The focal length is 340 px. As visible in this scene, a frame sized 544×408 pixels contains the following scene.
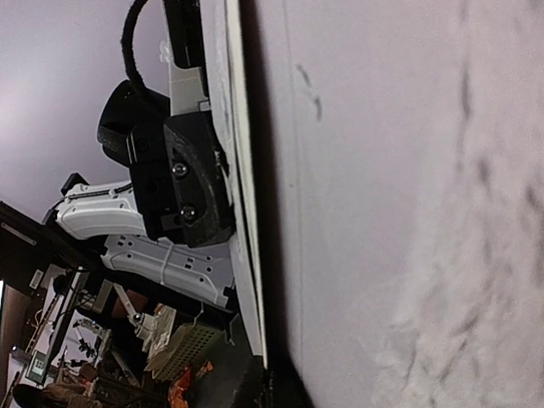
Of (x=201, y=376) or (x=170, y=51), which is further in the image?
(x=201, y=376)

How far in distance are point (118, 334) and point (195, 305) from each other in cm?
305.7

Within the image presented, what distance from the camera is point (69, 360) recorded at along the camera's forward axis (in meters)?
2.80

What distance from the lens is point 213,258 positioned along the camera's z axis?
0.48 m

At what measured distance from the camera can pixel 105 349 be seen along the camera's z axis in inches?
122.86

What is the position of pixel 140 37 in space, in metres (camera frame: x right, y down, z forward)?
(-0.224, -0.283, 0.509)

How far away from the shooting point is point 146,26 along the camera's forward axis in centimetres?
50.2

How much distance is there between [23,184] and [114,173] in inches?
8.72

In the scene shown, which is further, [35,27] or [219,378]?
[219,378]

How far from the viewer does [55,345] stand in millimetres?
769

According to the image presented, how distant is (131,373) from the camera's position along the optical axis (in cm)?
310.6

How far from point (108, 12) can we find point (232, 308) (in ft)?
1.74

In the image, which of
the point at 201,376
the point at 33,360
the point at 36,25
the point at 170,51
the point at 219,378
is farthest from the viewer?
the point at 33,360

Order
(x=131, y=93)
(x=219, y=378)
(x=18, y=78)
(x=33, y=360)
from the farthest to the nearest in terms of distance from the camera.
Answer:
(x=33, y=360) > (x=219, y=378) > (x=18, y=78) > (x=131, y=93)

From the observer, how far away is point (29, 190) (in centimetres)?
59.9

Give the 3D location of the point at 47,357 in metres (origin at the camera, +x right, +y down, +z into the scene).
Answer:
(-2.227, 1.554, 2.693)

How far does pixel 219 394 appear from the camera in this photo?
65.2cm

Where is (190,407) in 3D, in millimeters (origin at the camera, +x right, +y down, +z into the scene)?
(-196, 502, 729)

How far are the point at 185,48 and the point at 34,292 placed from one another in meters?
0.84

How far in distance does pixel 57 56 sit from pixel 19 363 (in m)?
3.44

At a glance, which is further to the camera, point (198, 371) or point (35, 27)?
point (198, 371)

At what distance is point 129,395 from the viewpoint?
9.471ft

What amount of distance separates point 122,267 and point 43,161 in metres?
0.32
